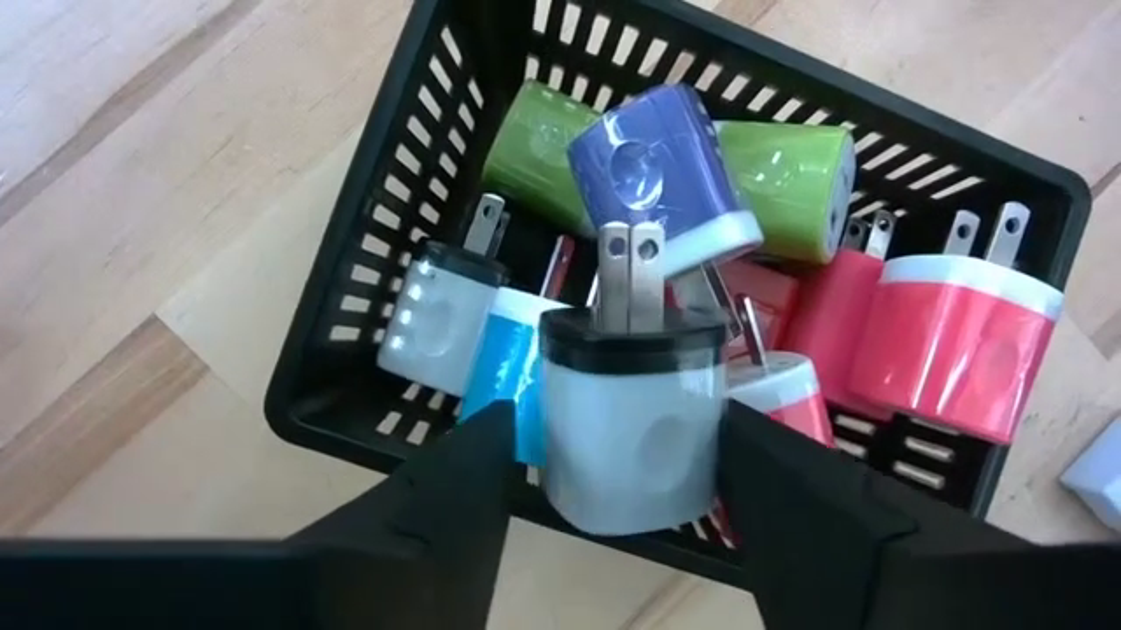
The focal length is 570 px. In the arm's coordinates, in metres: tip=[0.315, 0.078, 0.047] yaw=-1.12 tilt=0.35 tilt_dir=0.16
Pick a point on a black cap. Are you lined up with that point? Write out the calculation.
Black cap: at (678, 349)
Where the gripper would land: (617, 419)
Gap right in the image ≈ 0.005 m
Gap up in the image ≈ 0.014 m
Image right, in the arm's axes = (cos(yaw), sin(yaw)) = (cos(-1.12), sin(-1.12)) = (0.436, -0.900)
Image up, in the arm's axes = (-sin(yaw), cos(yaw)) = (0.900, 0.436)
Move = gap right * image right + gap up * image up = 0.005 * (0.436, -0.900) + 0.014 * (0.900, 0.436) = (0.015, 0.002) m
Goal = tip + move = (0.315, 0.078) + (0.015, 0.002) = (0.330, 0.080) m
Distance to move = sqrt(0.015^2 + 0.002^2) = 0.015 m
Lined up (within 0.02 m)? 0.015 < 0.02, so yes
